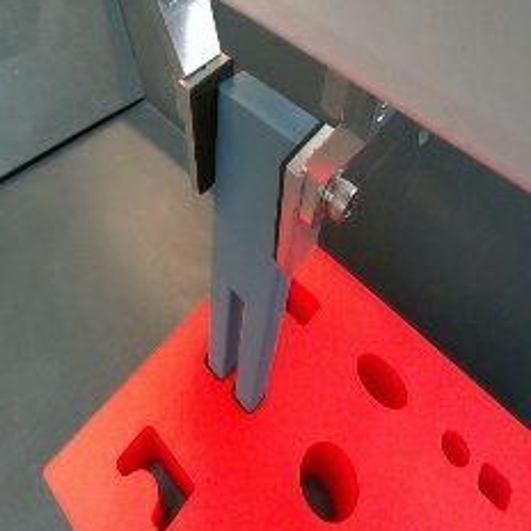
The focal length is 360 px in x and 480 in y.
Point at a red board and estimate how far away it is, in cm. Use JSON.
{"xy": [422, 472], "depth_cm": 21.6}
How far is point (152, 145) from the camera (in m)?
0.425
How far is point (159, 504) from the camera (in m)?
0.203
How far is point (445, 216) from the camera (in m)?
0.284
